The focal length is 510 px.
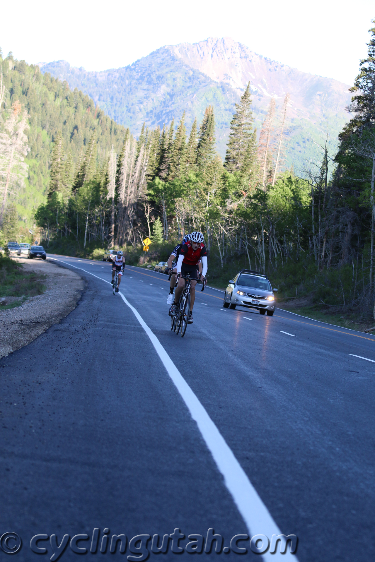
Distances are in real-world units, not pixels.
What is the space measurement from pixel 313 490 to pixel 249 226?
4291cm

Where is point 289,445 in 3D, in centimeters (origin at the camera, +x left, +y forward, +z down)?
(-86, 427, 138)

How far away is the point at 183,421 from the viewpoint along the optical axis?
4.67 meters

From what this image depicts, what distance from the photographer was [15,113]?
209 feet

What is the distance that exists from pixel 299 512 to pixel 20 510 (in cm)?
162

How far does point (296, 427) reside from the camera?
15.7 feet

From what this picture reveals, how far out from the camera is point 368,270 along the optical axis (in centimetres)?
2830

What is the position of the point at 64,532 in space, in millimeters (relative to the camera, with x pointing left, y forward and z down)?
(633, 2631, 1301)

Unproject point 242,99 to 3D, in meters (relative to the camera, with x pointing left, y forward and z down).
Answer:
(-7.70, 71.81, -25.53)

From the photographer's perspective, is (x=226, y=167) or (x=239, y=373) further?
(x=226, y=167)

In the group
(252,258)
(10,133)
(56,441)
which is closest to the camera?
(56,441)

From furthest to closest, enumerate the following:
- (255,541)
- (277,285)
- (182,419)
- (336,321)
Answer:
(277,285) → (336,321) → (182,419) → (255,541)

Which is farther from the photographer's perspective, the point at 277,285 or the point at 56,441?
the point at 277,285

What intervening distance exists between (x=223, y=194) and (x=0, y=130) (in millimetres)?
34409

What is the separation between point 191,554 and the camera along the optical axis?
8.50 ft

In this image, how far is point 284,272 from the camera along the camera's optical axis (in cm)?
3750

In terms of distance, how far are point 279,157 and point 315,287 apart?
31515 millimetres

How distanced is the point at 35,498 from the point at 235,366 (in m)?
5.02

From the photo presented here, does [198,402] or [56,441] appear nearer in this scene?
[56,441]

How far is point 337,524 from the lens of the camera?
9.71ft

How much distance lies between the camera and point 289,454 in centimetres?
403

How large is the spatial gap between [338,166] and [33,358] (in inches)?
1222

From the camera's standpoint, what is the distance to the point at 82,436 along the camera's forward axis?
159 inches
